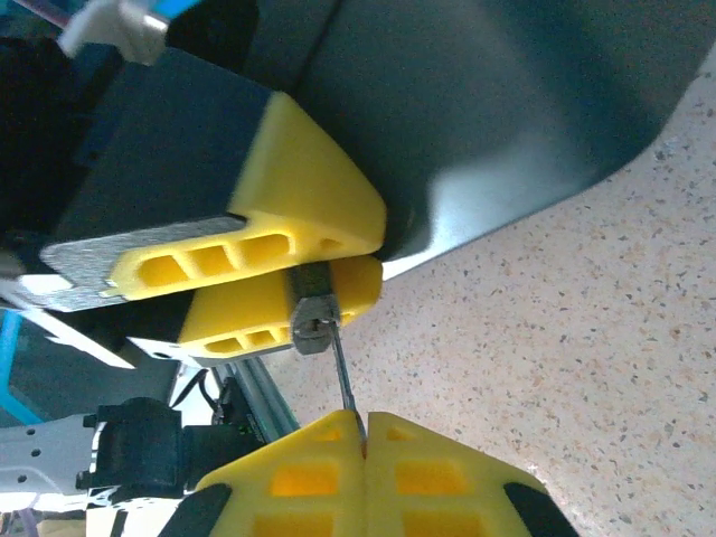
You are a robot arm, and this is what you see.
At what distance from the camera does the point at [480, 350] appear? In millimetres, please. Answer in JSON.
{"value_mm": 249}

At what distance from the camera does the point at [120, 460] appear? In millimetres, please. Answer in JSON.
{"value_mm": 353}

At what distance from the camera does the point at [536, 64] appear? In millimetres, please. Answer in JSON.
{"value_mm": 70}

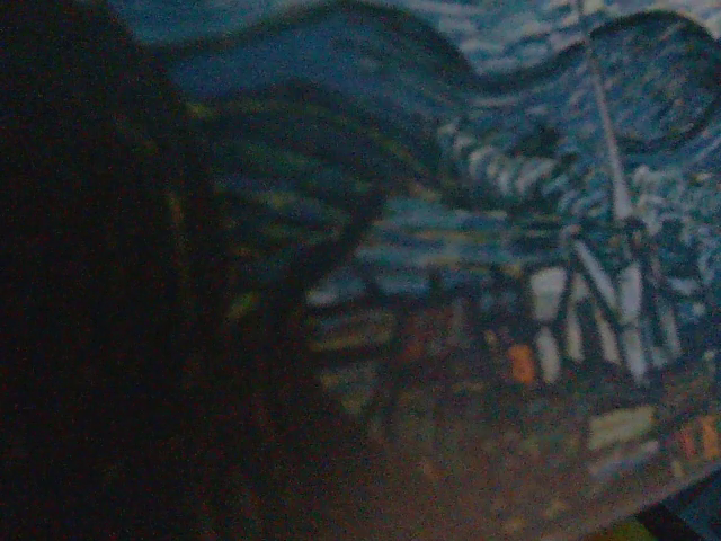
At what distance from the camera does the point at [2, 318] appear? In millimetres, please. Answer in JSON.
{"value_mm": 47}

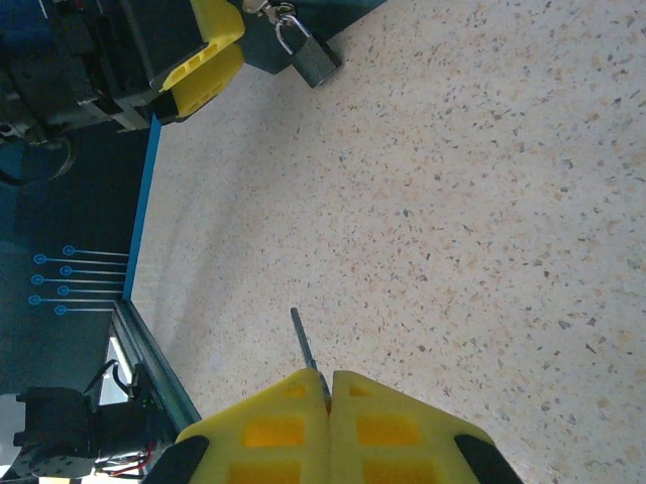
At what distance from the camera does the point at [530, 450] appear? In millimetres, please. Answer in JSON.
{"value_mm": 161}

